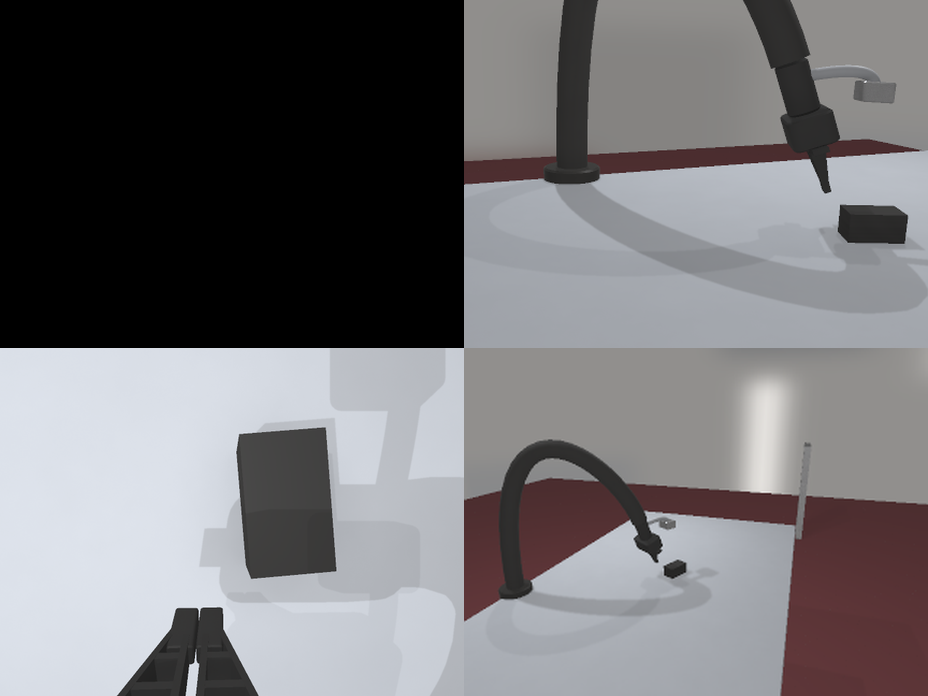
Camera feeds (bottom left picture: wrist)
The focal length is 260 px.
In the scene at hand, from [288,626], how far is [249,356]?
160 mm

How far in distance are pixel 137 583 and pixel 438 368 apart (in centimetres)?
21.7

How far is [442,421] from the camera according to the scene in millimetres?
156

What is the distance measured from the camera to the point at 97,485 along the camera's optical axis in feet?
0.50

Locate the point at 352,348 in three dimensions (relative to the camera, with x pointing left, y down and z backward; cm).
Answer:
(-7.0, -10.1, -15.4)

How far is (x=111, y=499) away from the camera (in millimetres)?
153

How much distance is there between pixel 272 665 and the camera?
0.517ft

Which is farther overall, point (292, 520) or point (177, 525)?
point (177, 525)

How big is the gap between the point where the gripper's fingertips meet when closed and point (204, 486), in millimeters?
74

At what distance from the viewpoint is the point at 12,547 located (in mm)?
153

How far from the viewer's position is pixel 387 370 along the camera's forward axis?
0.15 meters

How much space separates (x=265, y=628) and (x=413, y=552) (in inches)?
3.91

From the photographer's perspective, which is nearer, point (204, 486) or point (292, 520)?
point (292, 520)

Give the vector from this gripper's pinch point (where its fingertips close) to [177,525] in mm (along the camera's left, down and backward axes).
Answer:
(18, -37, -44)

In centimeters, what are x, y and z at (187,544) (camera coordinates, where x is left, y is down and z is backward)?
(2.6, 1.3, -15.5)

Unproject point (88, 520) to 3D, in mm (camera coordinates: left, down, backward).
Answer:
(83, -1, -153)

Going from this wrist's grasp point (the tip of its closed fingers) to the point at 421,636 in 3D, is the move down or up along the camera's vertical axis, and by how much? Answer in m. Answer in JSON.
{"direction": "down", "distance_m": 0.030}

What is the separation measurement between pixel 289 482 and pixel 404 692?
14.9 cm

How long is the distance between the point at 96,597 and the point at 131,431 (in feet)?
0.32

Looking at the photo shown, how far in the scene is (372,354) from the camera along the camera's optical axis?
0.506ft

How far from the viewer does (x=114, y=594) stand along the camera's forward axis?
0.15m

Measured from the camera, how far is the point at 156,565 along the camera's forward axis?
0.508 ft

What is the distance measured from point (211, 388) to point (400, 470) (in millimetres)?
121

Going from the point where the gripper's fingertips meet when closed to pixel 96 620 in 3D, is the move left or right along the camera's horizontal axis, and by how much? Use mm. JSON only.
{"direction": "left", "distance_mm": 66}
